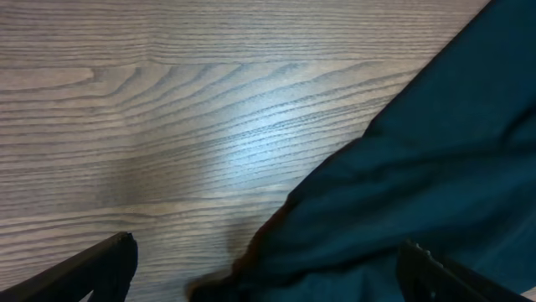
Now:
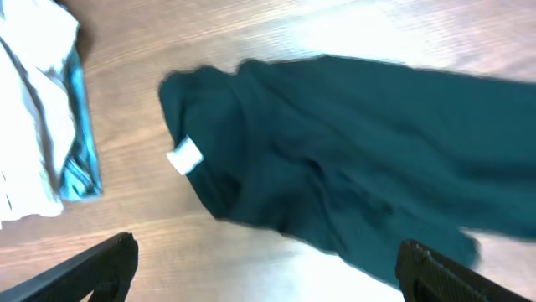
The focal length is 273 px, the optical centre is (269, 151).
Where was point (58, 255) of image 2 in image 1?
out of view
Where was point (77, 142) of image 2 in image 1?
out of view
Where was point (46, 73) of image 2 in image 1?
out of view
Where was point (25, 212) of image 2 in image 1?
out of view
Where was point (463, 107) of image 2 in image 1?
[441, 108]
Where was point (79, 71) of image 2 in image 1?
out of view
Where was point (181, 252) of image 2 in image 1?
hidden
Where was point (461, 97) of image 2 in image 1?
[439, 98]
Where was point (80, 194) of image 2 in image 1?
out of view
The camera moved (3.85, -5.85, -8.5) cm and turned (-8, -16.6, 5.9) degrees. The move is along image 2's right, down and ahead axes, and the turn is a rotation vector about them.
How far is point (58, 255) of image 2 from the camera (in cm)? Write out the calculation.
In image 1: out of view, so can't triangulate
Depth ≈ 37.8 cm
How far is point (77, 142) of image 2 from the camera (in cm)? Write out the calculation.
In image 1: out of view, so can't triangulate
Depth ≈ 33.8 cm
